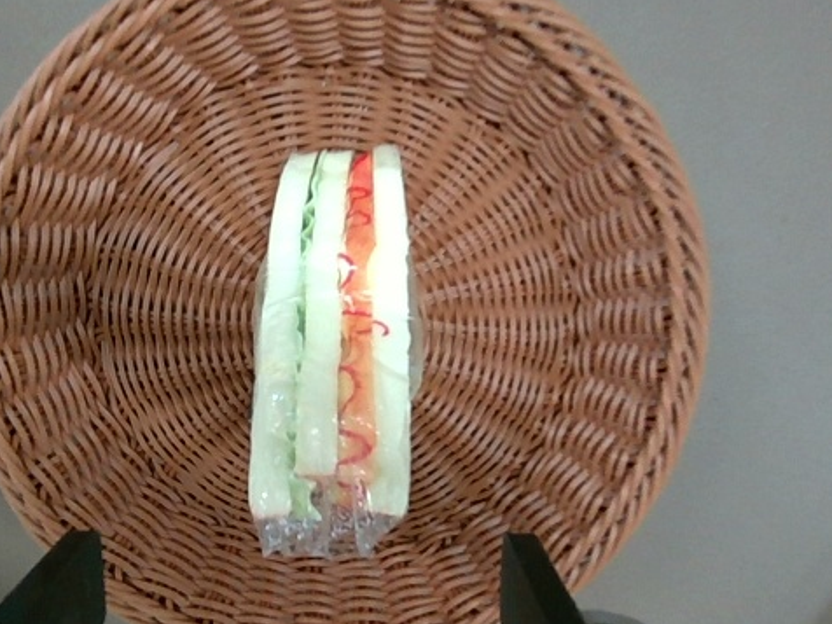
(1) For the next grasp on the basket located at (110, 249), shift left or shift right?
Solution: left
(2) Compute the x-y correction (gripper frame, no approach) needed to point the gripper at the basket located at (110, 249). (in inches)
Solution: left: 3.8 in, up: 2.5 in
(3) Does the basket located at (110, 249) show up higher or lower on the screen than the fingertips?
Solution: higher
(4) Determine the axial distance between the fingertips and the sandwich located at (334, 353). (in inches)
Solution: 2.4 in
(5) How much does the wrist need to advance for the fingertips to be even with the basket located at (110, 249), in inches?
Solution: 5.8 in
